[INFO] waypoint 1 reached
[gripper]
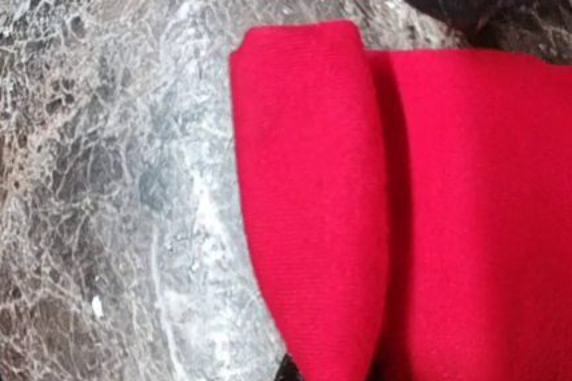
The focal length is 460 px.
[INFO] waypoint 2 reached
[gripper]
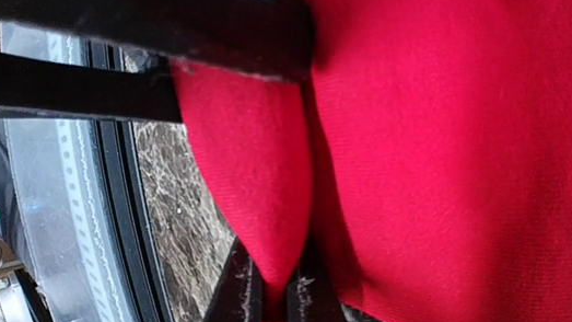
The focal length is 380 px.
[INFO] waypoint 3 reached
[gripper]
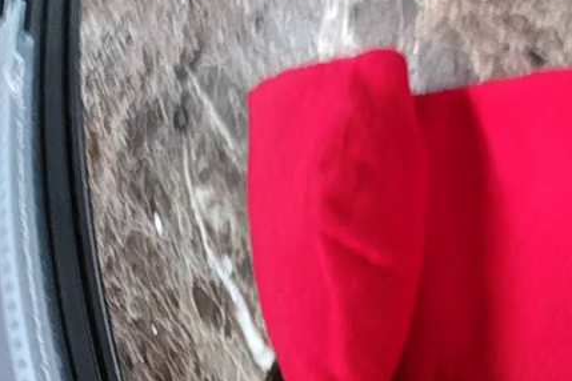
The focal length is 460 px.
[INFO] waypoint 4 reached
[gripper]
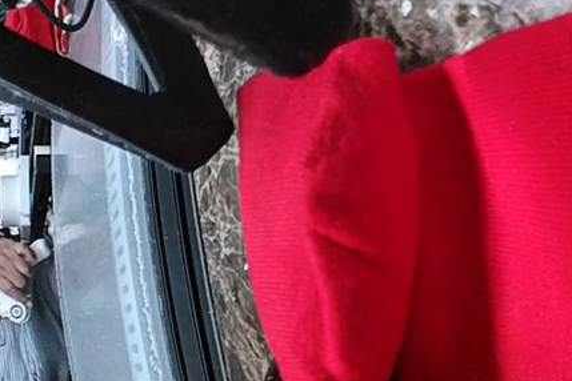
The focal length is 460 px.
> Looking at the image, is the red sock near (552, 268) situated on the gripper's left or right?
Right.
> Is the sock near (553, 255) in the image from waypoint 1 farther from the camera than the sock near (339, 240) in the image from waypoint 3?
Yep.
